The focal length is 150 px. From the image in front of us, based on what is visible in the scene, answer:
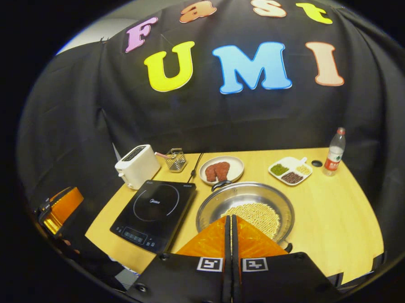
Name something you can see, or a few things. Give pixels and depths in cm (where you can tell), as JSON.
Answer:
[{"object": "black induction cooktop", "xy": [153, 209], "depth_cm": 45.9}, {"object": "bottle", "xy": [335, 152], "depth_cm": 37.0}, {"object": "steel pot", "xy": [235, 199], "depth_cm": 45.8}, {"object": "small wire basket", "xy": [175, 160]}, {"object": "white toaster", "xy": [136, 166], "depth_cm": 65.8}]

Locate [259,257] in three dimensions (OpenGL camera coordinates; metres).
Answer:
(0.032, -0.077, -0.064)

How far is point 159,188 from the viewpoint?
57.0 cm

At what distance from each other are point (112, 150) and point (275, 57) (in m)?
1.25

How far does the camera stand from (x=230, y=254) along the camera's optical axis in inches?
2.81

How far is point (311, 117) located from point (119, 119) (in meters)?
1.19

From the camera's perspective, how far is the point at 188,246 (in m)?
0.08

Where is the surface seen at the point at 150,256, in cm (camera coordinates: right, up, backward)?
(-18.7, -36.1, -32.2)

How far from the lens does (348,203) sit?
27.4 cm

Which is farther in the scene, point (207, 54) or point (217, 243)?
point (207, 54)

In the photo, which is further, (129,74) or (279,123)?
(129,74)

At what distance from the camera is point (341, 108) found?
1.561 feet

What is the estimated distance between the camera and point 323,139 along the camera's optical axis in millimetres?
596

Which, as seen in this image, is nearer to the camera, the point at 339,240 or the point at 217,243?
the point at 217,243

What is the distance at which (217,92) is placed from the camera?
0.68 m

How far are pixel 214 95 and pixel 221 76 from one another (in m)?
0.12

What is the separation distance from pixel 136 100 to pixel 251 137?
76.9 cm

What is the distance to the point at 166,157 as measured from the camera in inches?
28.38
